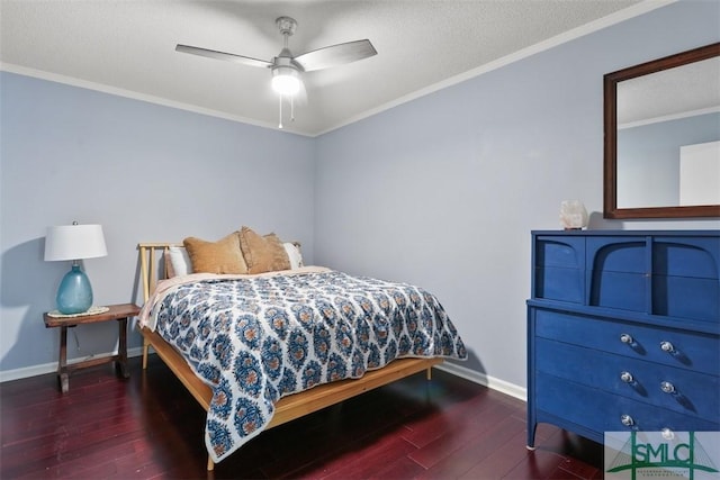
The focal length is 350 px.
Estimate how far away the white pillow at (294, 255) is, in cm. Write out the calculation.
Endpoints: (288, 242), (297, 269)
Actual span: about 31.3 cm
Apparent span = sqrt((297 - 288)^2 + (269 - 242)^2) = 28 px
Depth = focal length * actual span / apparent span = 350 * 31.3 / 28 = 391.2 cm
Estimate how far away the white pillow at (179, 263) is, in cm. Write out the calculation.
Endpoints: (176, 246), (183, 276)
Actual span: about 29.2 cm
Apparent span = sqrt((183 - 176)^2 + (276 - 246)^2) = 31 px
Depth = focal length * actual span / apparent span = 350 * 29.2 / 31 = 329.7 cm
